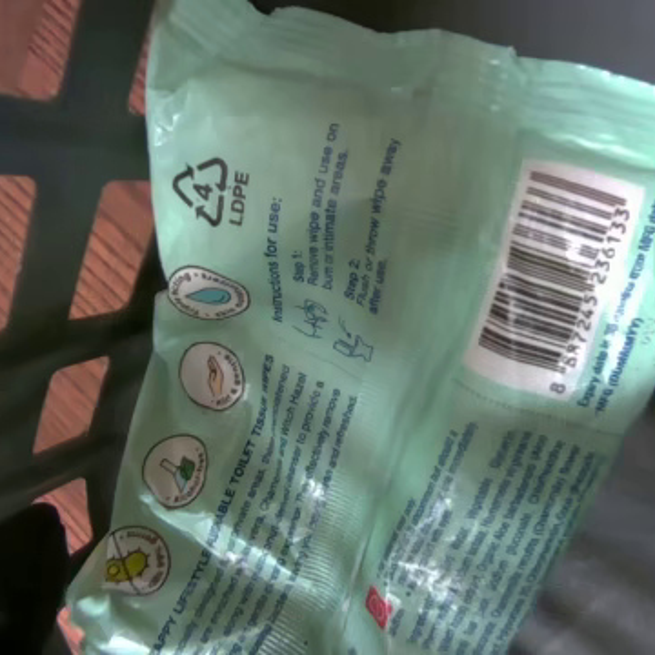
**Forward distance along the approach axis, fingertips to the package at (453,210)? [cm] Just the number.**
1.9

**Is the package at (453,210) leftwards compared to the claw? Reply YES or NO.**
NO

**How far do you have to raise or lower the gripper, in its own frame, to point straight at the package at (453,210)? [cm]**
4.9 up

